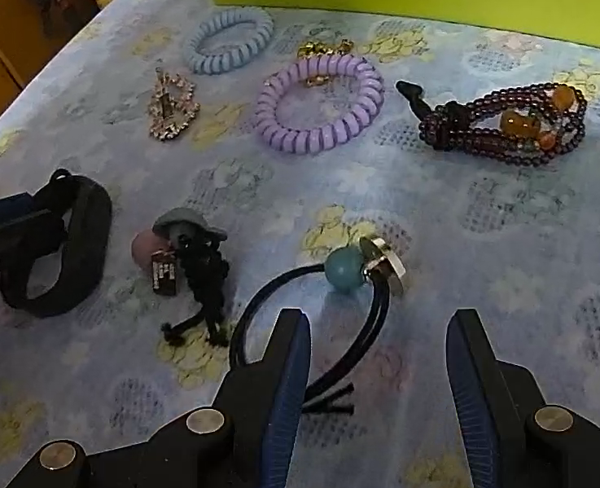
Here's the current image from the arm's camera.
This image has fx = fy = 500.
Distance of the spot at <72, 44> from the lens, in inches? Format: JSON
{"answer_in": 13.1}

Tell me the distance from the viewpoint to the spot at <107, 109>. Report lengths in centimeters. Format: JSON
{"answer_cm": 25.9}

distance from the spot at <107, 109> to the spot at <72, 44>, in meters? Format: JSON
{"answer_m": 0.125}

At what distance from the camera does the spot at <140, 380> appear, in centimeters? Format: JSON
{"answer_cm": 16.1}

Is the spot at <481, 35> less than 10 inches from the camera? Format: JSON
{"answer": true}

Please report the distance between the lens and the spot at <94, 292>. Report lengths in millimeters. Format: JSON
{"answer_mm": 189}

